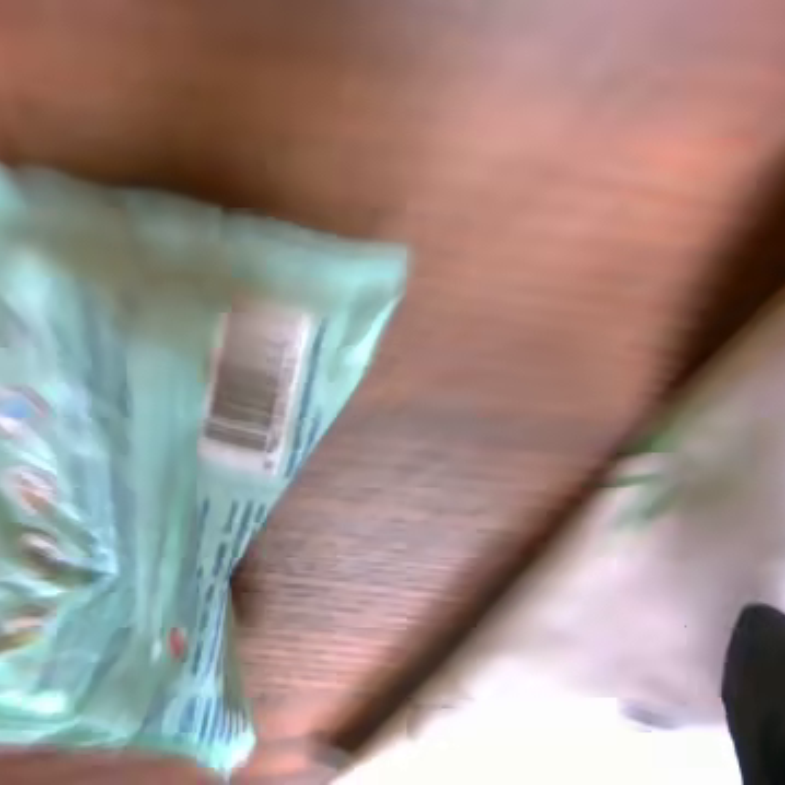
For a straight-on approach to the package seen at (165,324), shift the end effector 31 millimetres left and 26 millimetres up.
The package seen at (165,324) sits 130 millimetres from the camera.
